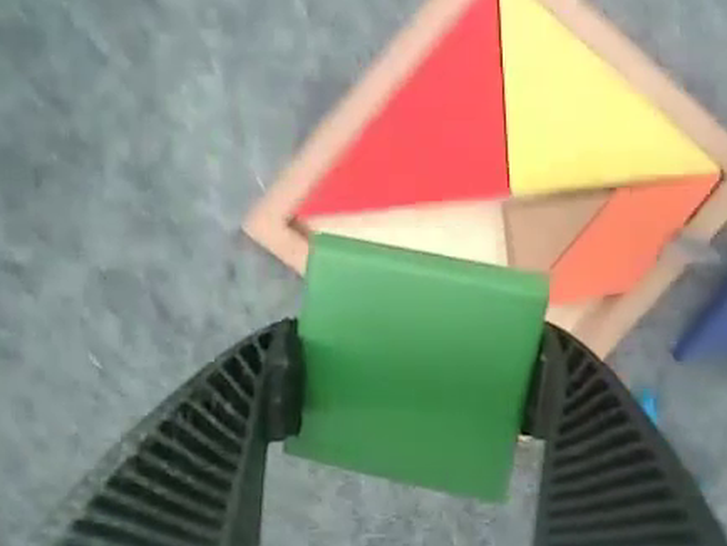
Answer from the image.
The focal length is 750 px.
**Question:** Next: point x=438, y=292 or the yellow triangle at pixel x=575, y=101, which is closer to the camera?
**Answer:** point x=438, y=292

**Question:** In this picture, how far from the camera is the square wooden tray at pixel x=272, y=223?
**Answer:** about 25.0 centimeters

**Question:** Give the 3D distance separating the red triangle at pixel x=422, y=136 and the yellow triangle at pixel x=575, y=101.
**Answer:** about 5.1 centimeters

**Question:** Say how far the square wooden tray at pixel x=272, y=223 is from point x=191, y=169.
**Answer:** about 3.1 centimeters

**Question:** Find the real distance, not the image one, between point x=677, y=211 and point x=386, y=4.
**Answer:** about 11.9 centimeters

